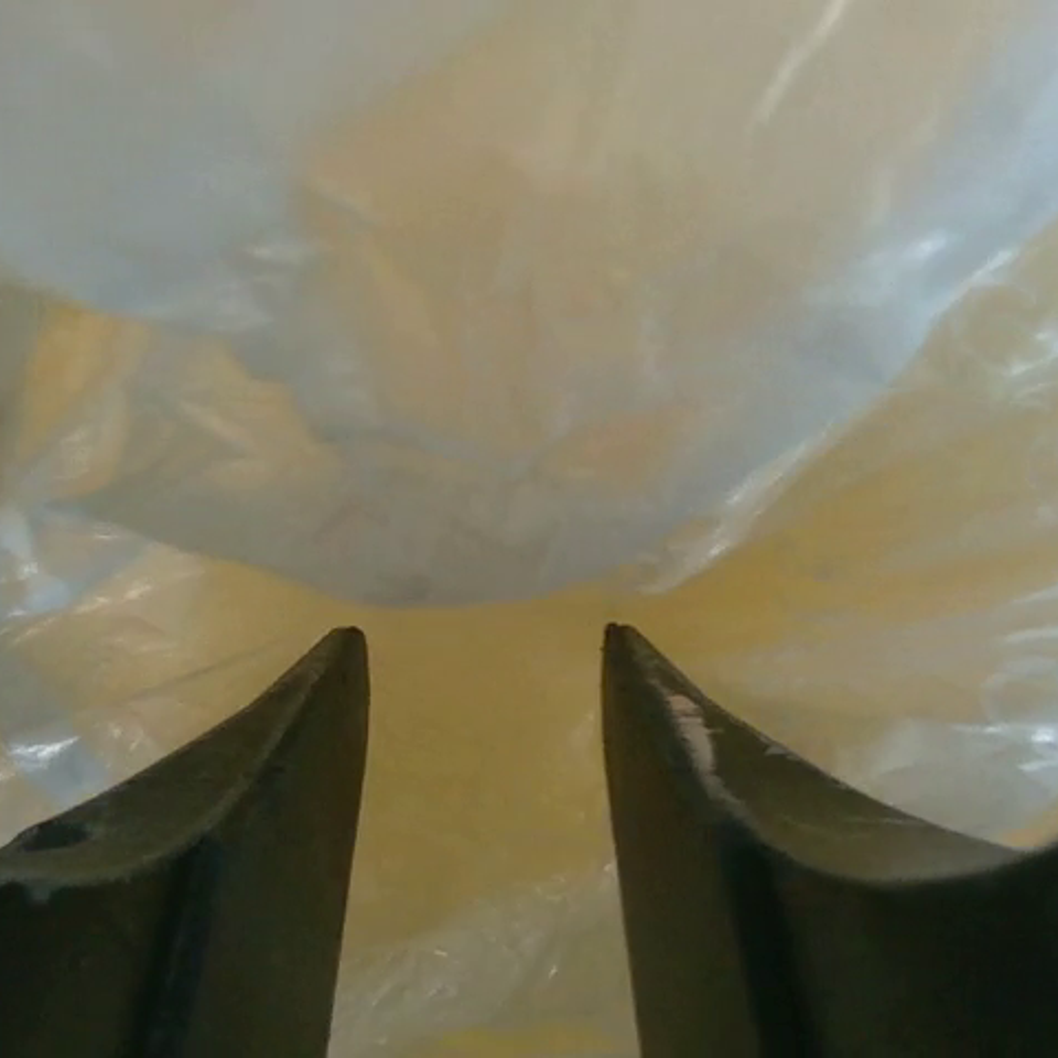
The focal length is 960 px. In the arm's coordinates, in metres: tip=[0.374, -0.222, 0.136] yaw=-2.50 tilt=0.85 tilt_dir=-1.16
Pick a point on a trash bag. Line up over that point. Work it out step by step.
Trash bag: at (948, 430)
Going straight down, the gripper lands at: (460, 636)
Error right in the image ≈ 0.074 m
Error up in the image ≈ 0.034 m
Image right, in the arm's axes = (cos(yaw), sin(yaw)) = (cos(-2.50), sin(-2.50)) = (-0.801, -0.598)
Image up, in the arm's axes = (-sin(yaw), cos(yaw)) = (0.598, -0.801)
Move = error right × image right + error up × image up = 0.074 × (-0.801, -0.598) + 0.034 × (0.598, -0.801) = (-0.039, -0.071) m
Goal = tip + move = (0.374, -0.222) + (-0.039, -0.071) = (0.335, -0.293) m
Length of the move = √((-0.039)² + (-0.071)²) = 0.081 m
Already lined up (within 0.02 m)? 0.081 ≥ 0.02, so no
